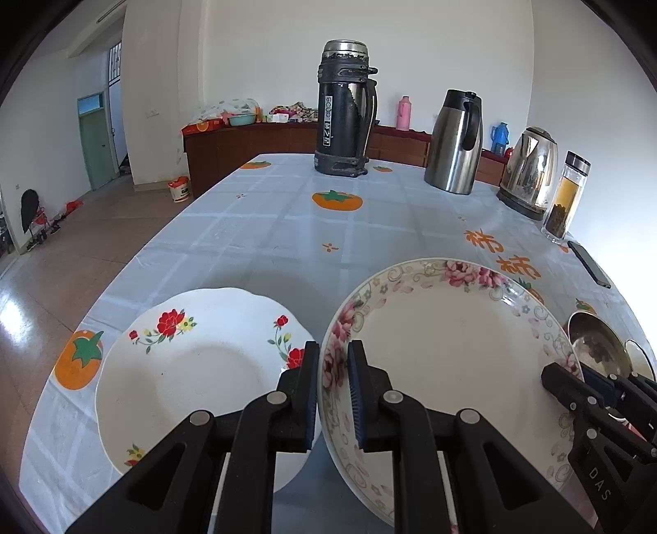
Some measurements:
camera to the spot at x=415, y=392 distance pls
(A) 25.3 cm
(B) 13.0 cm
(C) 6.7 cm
B
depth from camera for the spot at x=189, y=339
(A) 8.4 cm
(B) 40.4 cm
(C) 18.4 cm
C
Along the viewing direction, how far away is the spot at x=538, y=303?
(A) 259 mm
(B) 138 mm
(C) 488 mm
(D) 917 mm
B
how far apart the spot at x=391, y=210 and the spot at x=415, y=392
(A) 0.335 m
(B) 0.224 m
A
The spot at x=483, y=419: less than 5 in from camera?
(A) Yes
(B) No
A
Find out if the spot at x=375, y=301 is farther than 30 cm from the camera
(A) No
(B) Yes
A
